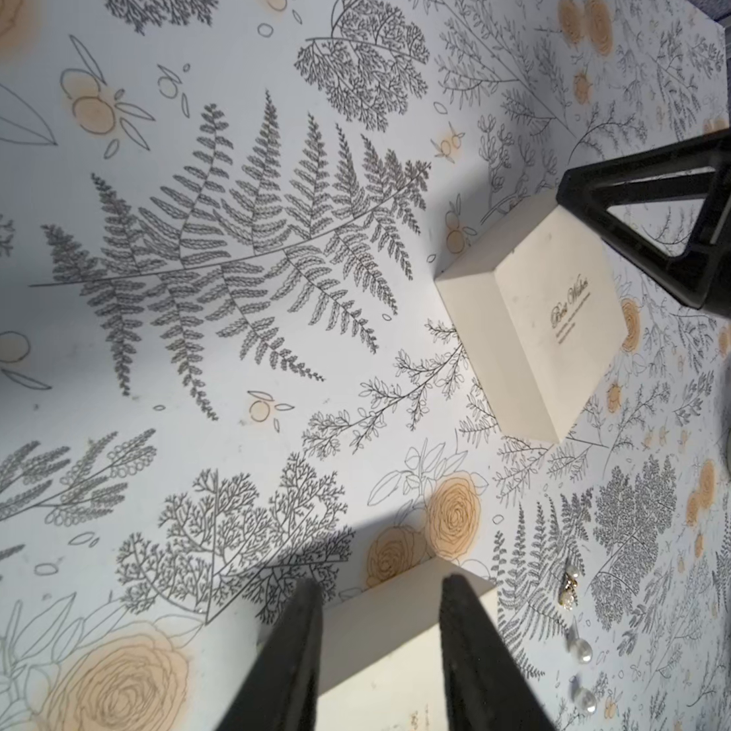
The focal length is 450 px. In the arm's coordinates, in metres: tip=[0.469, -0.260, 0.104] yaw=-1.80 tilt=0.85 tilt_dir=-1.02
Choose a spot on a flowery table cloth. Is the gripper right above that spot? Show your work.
Flowery table cloth: at (115, 187)
Spot straight below the gripper: (231, 512)
Error right in the picture ≈ -0.040 m
Error up in the picture ≈ 0.098 m
Picture right, in the arm's axes = (cos(yaw), sin(yaw)) = (cos(-1.80), sin(-1.80)) = (-0.227, -0.974)
Picture up, in the arm's axes = (-sin(yaw), cos(yaw)) = (0.974, -0.227)
Move = error right × picture right + error up × picture up = -0.040 × (-0.227, -0.974) + 0.098 × (0.974, -0.227) = (0.105, 0.017) m
Target = tip + move = (0.469, -0.260) + (0.105, 0.017) = (0.574, -0.243) m
Length of the move = √(0.105² + 0.017²) = 0.106 m
Lined up (within 0.02 m)? 0.106 ≥ 0.02, so no
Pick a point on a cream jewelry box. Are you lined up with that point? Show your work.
Cream jewelry box: at (525, 289)
Spot straight below the gripper: (231, 512)
Error right in the picture ≈ 0.120 m
Error up in the picture ≈ 0.083 m
Picture right, in the arm's axes = (cos(yaw), sin(yaw)) = (cos(-1.80), sin(-1.80)) = (-0.227, -0.974)
Picture up, in the arm's axes = (-sin(yaw), cos(yaw)) = (0.974, -0.227)
Move = error right × picture right + error up × picture up = 0.120 × (-0.227, -0.974) + 0.083 × (0.974, -0.227) = (0.054, -0.136) m
Target = tip + move = (0.469, -0.260) + (0.054, -0.136) = (0.523, -0.396) m
Length of the move = √(0.054² + (-0.136)²) = 0.146 m
Lined up (within 0.02 m)? 0.146 ≥ 0.02, so no
